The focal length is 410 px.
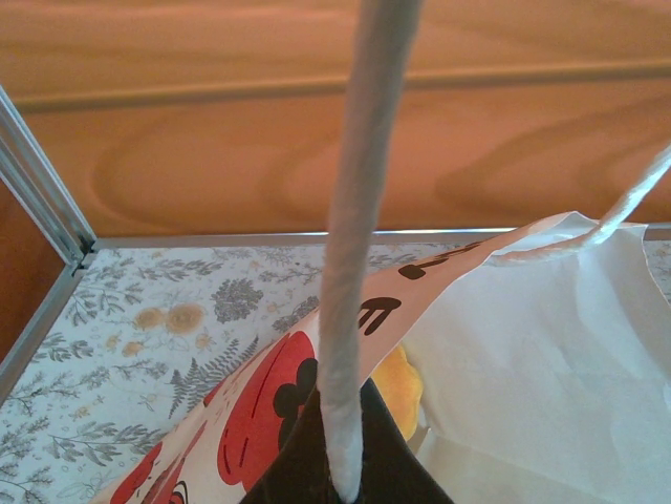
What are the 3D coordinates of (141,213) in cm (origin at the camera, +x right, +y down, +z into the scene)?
(-26.4, -5.1, 55.2)

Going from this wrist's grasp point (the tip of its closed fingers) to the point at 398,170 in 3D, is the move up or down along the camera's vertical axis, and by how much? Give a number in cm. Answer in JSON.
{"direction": "up", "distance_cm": 12.9}

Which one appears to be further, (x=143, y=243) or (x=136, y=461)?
(x=143, y=243)

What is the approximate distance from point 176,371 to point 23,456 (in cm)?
13.8

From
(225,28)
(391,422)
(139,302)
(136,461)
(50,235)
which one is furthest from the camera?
(50,235)

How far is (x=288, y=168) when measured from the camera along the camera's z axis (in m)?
0.496

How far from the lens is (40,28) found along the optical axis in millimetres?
390

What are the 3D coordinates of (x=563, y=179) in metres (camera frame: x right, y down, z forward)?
(0.275, -0.087, 0.492)

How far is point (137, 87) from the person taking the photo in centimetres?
43.0

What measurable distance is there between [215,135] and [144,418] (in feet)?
0.994

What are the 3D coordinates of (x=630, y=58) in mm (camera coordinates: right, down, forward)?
(288, -188, 396)

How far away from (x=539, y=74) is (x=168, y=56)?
0.374 metres

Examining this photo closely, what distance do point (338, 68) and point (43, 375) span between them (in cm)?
42.7

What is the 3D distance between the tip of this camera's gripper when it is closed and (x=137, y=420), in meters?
0.349

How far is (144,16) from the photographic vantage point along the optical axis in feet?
1.249

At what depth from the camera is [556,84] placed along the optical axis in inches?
16.37

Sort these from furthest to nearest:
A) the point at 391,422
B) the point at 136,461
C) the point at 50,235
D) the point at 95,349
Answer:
the point at 50,235
the point at 95,349
the point at 136,461
the point at 391,422

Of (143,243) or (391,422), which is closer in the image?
(391,422)

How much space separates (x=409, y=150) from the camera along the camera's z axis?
474mm

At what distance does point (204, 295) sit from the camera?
1.537ft

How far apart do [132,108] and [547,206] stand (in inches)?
20.05

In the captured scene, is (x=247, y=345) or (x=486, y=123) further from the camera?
(x=486, y=123)

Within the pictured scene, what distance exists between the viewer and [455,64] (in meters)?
0.406

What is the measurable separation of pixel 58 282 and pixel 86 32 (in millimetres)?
315

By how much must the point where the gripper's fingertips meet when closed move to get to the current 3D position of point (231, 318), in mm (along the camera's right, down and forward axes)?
(-115, 40, 348)

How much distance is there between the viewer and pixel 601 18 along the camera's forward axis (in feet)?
1.221

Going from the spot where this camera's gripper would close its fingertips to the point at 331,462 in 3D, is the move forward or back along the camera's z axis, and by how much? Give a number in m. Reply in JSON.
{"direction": "back", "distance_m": 0.036}
